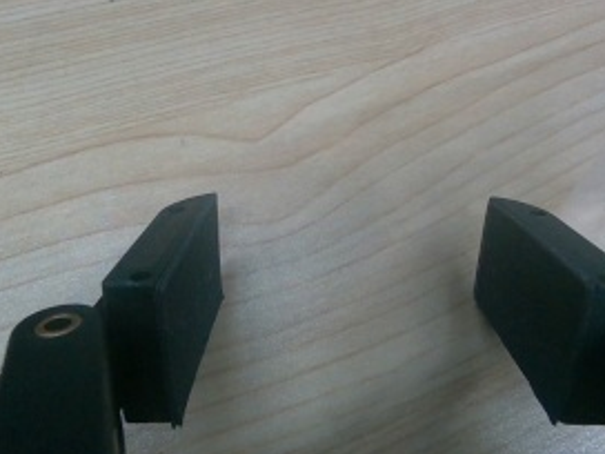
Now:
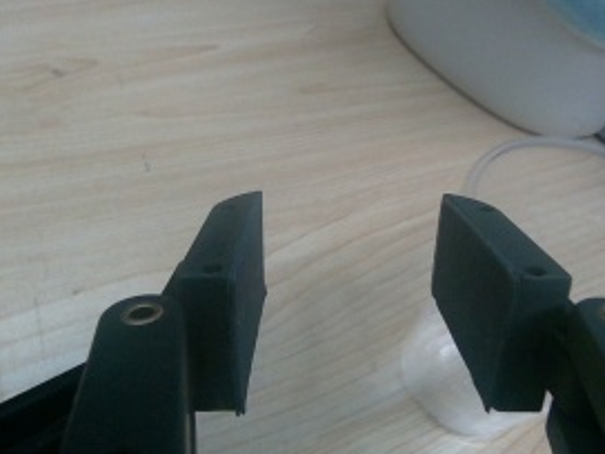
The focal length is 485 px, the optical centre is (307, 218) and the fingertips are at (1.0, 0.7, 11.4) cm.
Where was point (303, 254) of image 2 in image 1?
[353, 109]
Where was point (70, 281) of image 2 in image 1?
out of view
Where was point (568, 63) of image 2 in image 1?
out of view
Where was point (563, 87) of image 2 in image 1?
out of view
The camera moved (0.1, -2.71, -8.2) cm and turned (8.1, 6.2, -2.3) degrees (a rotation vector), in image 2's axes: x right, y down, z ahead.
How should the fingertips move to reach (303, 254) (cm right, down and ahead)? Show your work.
In image 1: (353, 109)
Lens distortion: small
Without the rotation = (353, 109) rotated by (-8.1, -6.2, 2.3) degrees = (303, 180)
Parallax in y = 180 - 254 = -74 px
Pixels from centre = 180 - 218 = -38 px
Depth = (focal length * move down - pixels from centre * move ahead) / parallax = (485 * (-2.71) - (-38) * (-8.2)) / (-74) = (-1314.35 - 311.6) / (-74) = -1625.95 / (-74) = 22.0 cm
Right of the camera = (x - centre x) * depth / focal length = (303 - 307) * 22.0 / 485 = -0.2 cm
Down from the camera = (y - centre y) * depth / focal length = (254 - 218) * 22.0 / 485 = 1.6 cm
Offset = (right, down, depth) - fingertips = (-0.2, 1.6, 22.0) - (1.0, 0.7, 11.4) = (-1.2, 0.9, 10.6) cm
Is that point where the fingertips would close? no
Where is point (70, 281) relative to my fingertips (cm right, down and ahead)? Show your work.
In image 1: out of view, so can't triangulate
Estimated depth ~ 19.7 cm
Right of the camera = (x - centre x) * depth / focal length = (70 - 307) * 19.7 / 485 = -9.6 cm
Down from the camera = (y - centre y) * depth / focal length = (281 - 218) * 19.7 / 485 = 2.6 cm
Offset = (right, down, depth) - fingertips = (-9.6, 2.6, 19.7) - (1.0, 0.7, 11.4) = (-10.6, 1.9, 8.3) cm
Is that point where the fingertips would close? no
